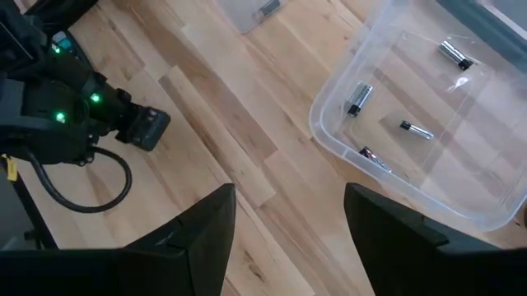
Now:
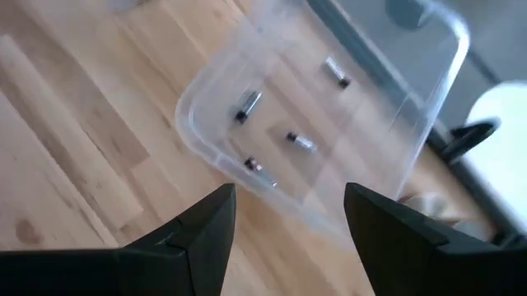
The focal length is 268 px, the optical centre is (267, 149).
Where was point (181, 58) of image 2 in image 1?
[297, 63]
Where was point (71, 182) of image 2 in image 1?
[223, 171]
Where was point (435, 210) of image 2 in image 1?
out of view
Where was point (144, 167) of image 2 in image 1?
[274, 158]
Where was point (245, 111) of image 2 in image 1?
[358, 104]
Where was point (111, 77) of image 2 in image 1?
[244, 87]
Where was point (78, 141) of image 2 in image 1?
[226, 139]
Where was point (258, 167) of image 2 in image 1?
[373, 155]
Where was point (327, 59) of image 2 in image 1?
[442, 42]
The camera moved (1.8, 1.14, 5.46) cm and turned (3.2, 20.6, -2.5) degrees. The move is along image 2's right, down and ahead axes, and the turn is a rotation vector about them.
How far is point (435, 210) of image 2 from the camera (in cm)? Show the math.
In image 1: out of view, so can't triangulate
Estimated depth ≈ 37.1 cm
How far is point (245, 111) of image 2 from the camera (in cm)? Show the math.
In image 1: (358, 104)
Lens distortion: small
Corrected for the turn = (358, 104) rotated by (-3.2, -20.6, 2.5) degrees = (260, 123)
Disparity in x = 260 − 245 = 15 px
Pixels from centre = 260 − 267 = -7 px
Depth = (focal length × move right − pixels from centre × move ahead) ÷ disparity = (268 × 1.8 − (-7) × 5.46) ÷ 15 = (482.4 − (-38.22)) ÷ 15 = 520.62 ÷ 15 = 34.7 cm
